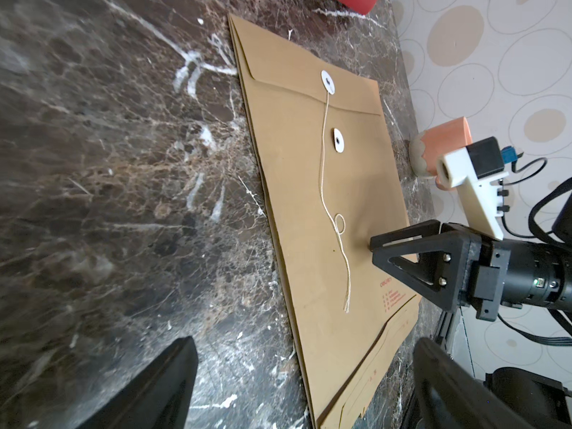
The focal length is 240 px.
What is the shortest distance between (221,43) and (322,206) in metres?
0.144

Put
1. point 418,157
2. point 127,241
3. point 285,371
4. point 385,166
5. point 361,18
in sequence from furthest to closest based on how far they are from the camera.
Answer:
point 418,157 → point 361,18 → point 385,166 → point 285,371 → point 127,241

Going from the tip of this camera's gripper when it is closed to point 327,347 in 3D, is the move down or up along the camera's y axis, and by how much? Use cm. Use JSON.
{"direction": "down", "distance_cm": 5.5}

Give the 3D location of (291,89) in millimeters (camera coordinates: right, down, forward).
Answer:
(5, -106, 217)

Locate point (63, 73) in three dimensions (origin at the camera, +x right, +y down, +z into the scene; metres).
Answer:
(-0.098, -0.059, 0.113)

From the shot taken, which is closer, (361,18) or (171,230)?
(171,230)

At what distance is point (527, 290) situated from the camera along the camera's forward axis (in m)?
0.197

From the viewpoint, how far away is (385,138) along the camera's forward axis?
35.8 centimetres

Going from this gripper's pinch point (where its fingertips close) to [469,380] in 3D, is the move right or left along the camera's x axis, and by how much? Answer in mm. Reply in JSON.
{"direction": "right", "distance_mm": 48}

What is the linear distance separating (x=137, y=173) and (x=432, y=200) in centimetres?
63.0

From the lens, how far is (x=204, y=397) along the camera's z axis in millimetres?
135

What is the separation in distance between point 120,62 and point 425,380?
0.192 meters

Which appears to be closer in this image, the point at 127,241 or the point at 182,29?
the point at 127,241

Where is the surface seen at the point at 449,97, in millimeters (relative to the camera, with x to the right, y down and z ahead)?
(377, -252, 526)

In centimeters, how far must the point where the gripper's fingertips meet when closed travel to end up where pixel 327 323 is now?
11.9

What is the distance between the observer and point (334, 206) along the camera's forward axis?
239 mm

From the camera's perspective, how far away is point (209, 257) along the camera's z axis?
14.8 centimetres

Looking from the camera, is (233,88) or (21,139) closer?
(21,139)

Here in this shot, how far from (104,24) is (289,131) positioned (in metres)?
0.125

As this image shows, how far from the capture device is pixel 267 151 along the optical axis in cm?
18.5

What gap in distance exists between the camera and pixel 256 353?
6.35 inches

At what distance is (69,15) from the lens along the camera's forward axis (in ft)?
0.386

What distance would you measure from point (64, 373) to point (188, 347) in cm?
5.1

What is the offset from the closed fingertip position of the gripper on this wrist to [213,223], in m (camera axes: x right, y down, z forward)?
(-0.051, -0.045, 0.058)

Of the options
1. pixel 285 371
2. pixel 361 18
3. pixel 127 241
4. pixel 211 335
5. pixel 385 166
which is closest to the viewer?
pixel 127 241

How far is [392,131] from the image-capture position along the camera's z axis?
405mm

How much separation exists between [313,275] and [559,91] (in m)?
0.590
